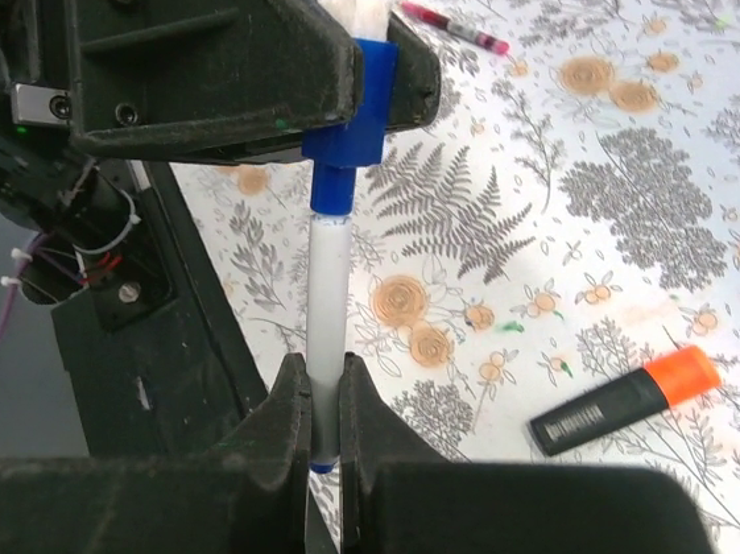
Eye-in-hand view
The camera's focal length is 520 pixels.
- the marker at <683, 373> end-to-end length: 11 cm
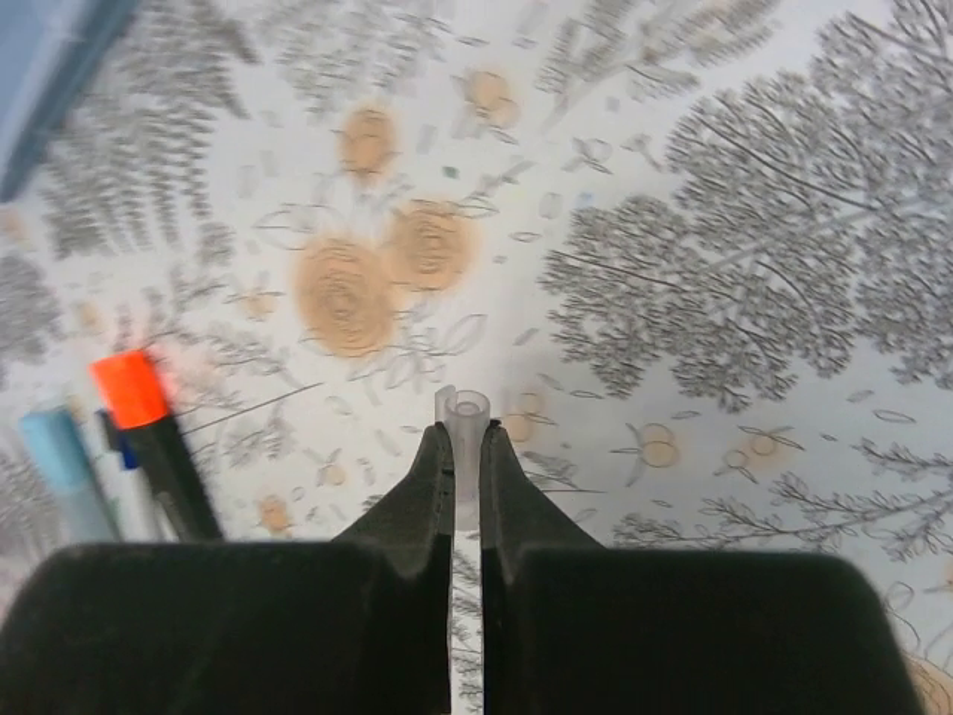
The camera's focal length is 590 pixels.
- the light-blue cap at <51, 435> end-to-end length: 4 cm
